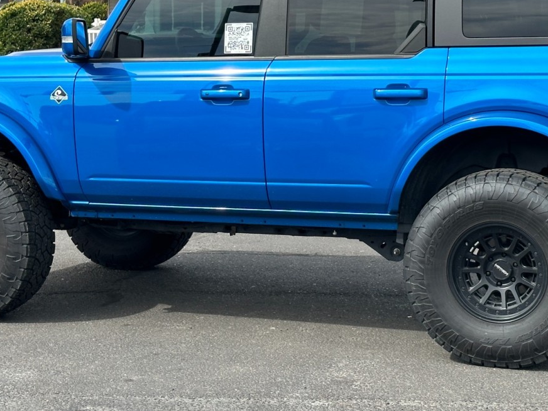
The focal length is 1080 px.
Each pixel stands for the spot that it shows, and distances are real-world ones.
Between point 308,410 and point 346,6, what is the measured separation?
2130mm

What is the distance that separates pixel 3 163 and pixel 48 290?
1.14m

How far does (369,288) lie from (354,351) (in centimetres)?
147

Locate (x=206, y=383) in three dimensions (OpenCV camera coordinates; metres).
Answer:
(-0.31, 0.82, 5.03)

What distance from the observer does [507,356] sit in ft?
16.8

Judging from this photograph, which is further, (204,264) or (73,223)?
(204,264)

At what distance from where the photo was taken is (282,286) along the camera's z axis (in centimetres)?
706

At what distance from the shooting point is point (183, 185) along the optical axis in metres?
5.78

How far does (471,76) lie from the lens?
516 cm

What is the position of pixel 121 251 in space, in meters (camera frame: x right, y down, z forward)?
(-1.04, 0.31, 7.42)

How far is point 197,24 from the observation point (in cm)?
584

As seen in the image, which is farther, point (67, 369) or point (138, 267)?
point (138, 267)

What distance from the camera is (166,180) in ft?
19.1

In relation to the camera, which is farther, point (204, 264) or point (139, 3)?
point (204, 264)

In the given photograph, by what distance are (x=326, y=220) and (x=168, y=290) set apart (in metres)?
1.69

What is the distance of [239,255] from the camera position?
815cm

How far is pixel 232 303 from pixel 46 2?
83.9 ft

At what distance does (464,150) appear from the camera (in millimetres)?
5539

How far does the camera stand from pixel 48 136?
19.8 ft

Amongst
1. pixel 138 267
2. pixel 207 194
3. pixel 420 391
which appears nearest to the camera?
pixel 420 391

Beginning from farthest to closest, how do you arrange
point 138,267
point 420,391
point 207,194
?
point 138,267 → point 207,194 → point 420,391

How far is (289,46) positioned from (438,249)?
1.34m

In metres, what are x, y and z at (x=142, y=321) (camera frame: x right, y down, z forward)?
(-0.75, 0.66, 6.20)
